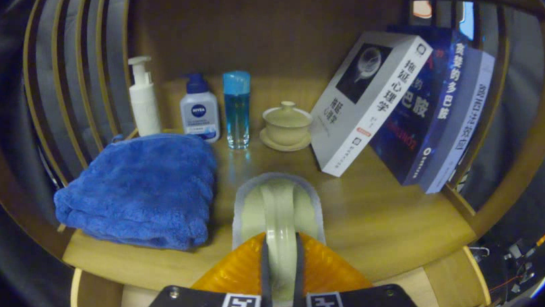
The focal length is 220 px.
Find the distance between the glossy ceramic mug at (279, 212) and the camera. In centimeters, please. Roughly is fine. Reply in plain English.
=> The range from the camera to the glossy ceramic mug at (279, 212) is 14 centimeters.
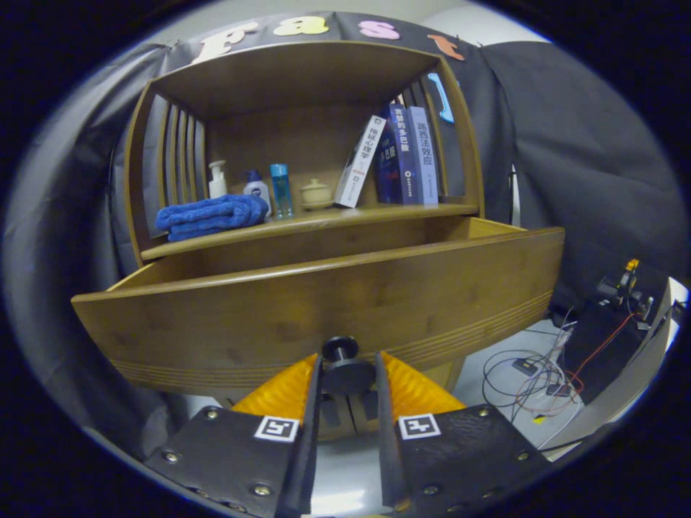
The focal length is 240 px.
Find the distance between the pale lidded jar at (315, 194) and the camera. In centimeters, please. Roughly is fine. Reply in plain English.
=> The range from the camera to the pale lidded jar at (315, 194) is 51 centimeters.
